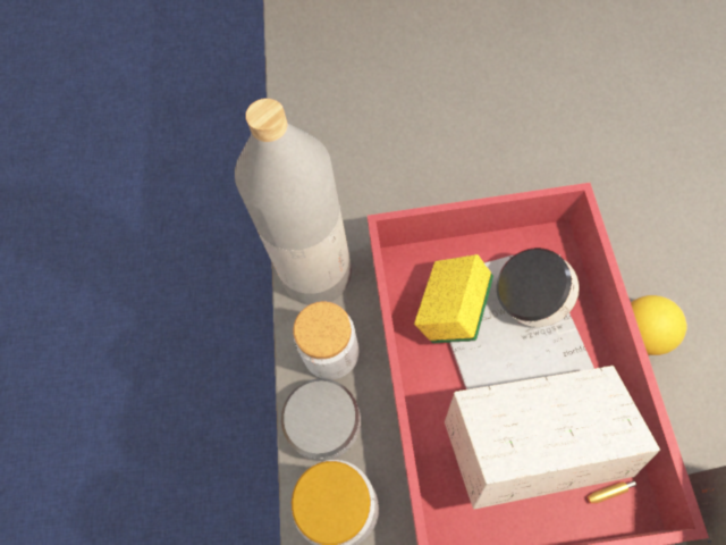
**the camera and the jar @ 326,340 less than 60 inches apart? Return JSON.**
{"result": true}

**I need the actual distance from the box @ 547,436 to the jar @ 326,340, not the on-screen one. [inches] Return JSON.**
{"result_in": 9.2}

**checking depth order, the box @ 547,436 or the spot at pixel 292,97 nearer the camera? Return JSON.**
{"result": "box @ 547,436"}

